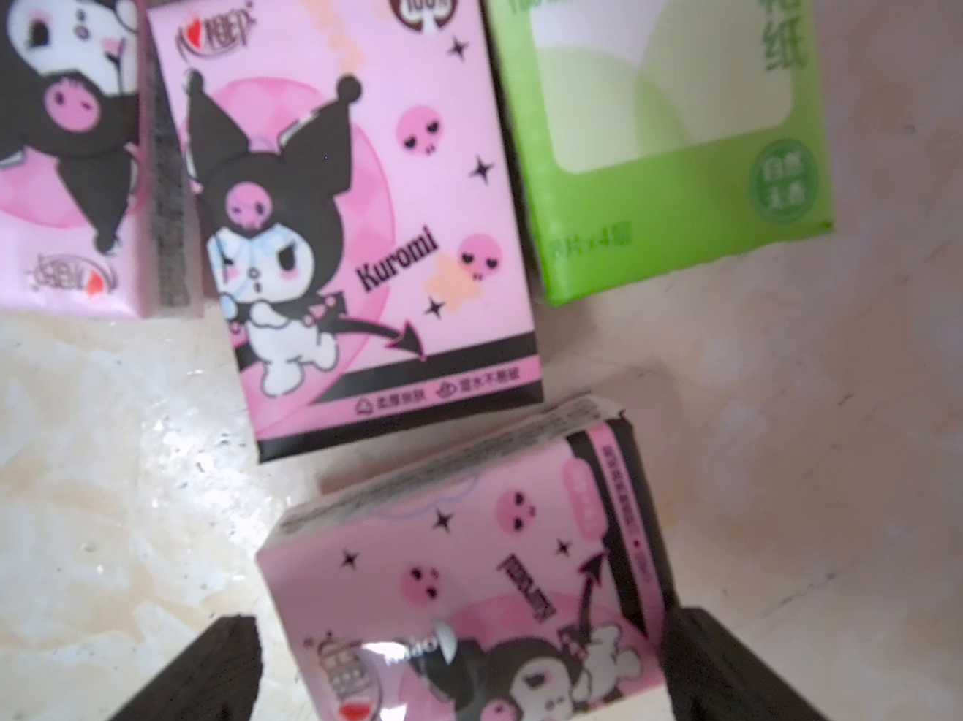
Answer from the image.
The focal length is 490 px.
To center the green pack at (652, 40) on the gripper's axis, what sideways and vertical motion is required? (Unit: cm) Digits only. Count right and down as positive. [3.1, -9.7]
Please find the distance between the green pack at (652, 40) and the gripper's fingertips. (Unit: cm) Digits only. 10.7
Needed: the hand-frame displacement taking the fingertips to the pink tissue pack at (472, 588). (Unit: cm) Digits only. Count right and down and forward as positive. [0.3, -1.6, 0.0]
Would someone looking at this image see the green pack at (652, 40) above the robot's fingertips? yes
